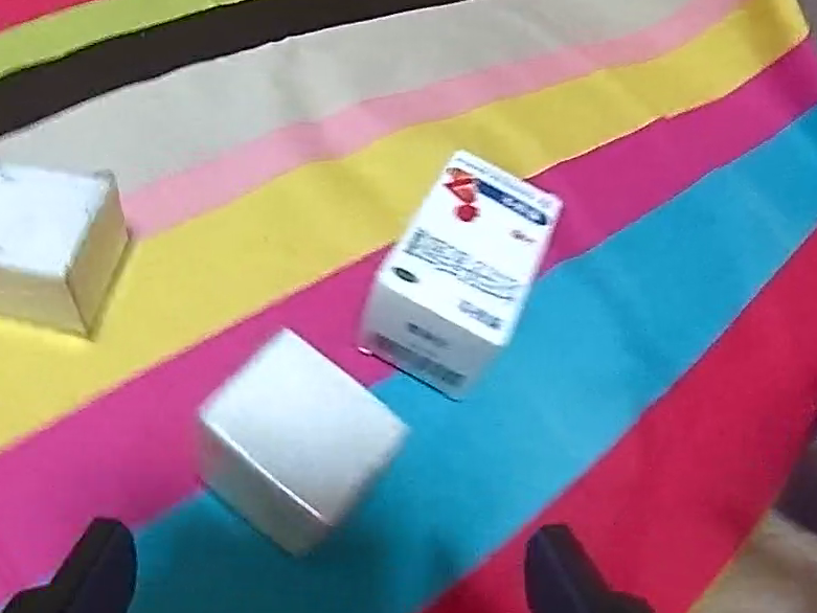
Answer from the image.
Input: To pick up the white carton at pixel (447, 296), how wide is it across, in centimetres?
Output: 4.0 centimetres
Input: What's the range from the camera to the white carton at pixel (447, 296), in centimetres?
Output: 17.8 centimetres
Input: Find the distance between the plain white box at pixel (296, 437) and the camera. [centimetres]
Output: 14.6 centimetres
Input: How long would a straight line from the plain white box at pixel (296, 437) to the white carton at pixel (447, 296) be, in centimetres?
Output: 6.2 centimetres
